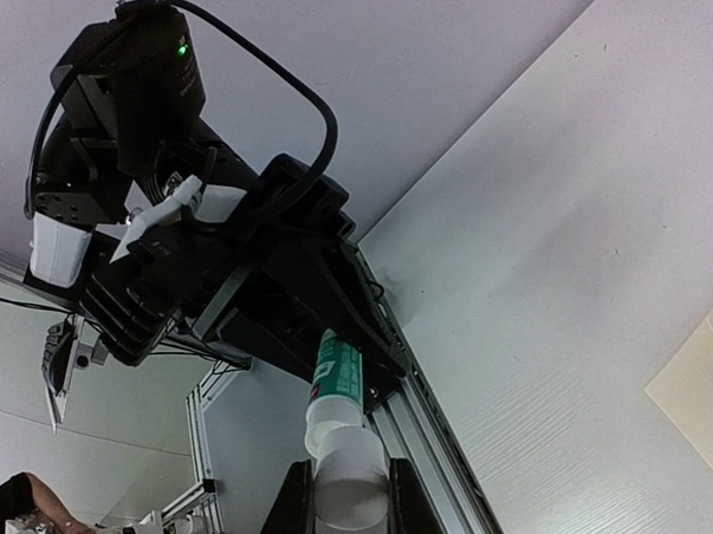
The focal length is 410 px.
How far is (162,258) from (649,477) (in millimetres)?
413

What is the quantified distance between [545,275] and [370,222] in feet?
1.07

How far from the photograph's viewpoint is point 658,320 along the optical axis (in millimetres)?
322

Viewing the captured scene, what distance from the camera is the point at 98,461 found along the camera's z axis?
59.02 inches

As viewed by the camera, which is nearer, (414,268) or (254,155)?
(254,155)

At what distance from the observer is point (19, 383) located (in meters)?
1.09

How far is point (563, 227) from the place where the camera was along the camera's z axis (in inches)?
17.19

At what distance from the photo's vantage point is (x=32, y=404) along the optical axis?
117.3 cm

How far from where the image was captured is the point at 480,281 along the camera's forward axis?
49.4 centimetres

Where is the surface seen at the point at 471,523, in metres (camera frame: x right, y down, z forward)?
(0.124, 0.277, 0.367)

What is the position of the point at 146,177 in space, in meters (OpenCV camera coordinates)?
(-0.112, -0.048, 0.194)

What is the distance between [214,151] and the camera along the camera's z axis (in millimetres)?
191

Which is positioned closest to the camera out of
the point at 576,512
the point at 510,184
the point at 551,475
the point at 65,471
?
the point at 576,512

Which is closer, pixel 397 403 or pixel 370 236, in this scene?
pixel 397 403

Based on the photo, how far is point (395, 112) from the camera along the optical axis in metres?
0.56

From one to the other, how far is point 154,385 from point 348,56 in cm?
134.6

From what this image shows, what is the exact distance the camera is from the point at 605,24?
18.50 inches

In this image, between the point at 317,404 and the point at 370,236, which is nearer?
the point at 317,404

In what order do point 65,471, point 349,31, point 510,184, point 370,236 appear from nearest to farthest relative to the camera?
1. point 349,31
2. point 510,184
3. point 370,236
4. point 65,471

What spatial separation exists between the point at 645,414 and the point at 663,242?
0.576 feet

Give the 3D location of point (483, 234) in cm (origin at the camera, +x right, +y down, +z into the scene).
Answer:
(16.6, -4.3, 51.6)

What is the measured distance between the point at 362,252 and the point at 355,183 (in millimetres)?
119

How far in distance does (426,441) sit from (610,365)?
0.749 ft
